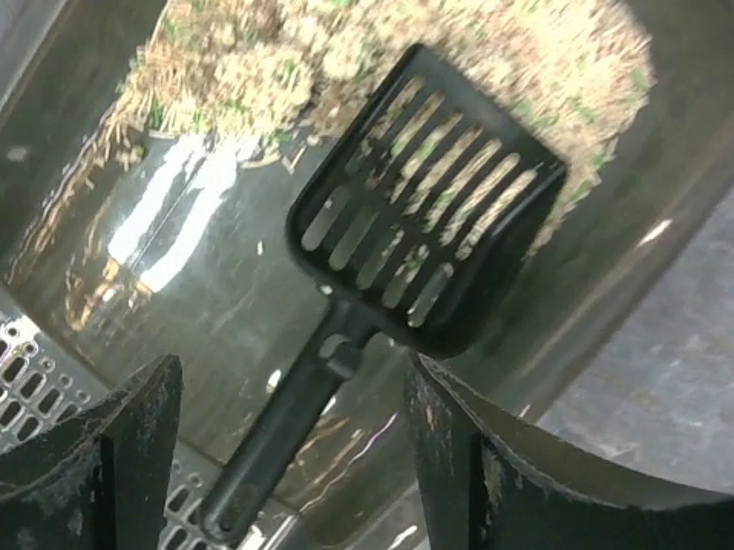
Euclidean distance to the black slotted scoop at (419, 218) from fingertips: 16.4 centimetres
